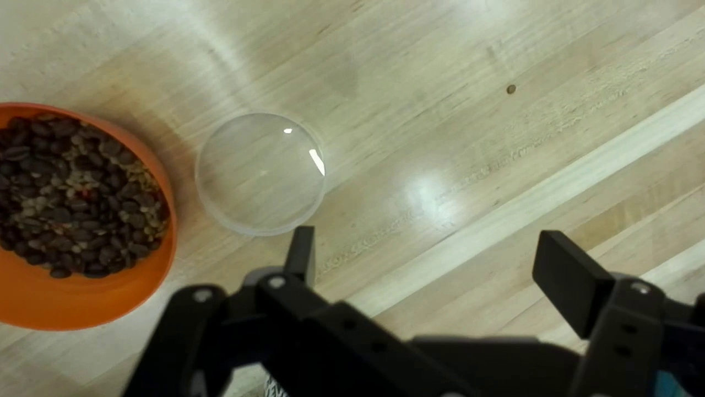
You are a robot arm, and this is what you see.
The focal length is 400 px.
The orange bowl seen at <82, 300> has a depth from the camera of two hundred thirty-four millimetres.
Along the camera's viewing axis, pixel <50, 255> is two hundred thirty-four millimetres out.
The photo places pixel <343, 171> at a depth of two hundred fifty-six millimetres.
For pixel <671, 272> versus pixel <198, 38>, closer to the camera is pixel <198, 38>.
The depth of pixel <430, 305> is three hundred seven millimetres.
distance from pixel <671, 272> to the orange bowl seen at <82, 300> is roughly four hundred forty millimetres
